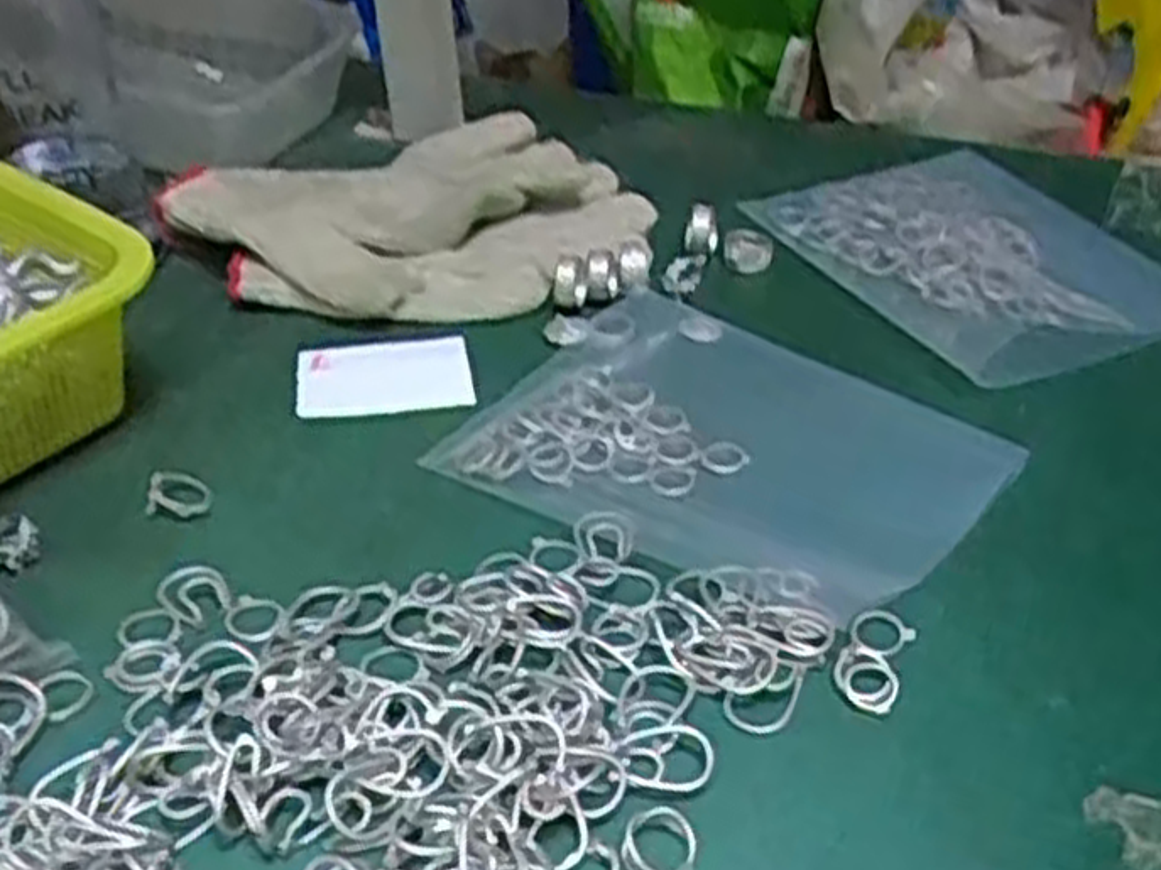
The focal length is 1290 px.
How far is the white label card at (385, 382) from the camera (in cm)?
57.2
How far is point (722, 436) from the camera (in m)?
0.52
